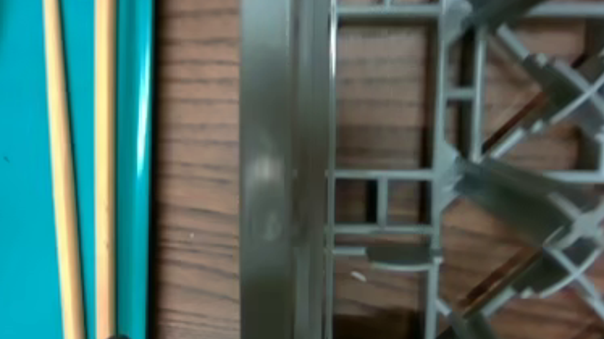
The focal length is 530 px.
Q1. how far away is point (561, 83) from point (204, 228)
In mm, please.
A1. 132

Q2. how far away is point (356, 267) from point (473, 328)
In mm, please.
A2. 46

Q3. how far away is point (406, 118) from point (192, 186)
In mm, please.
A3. 81

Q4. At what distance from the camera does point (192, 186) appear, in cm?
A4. 19.4

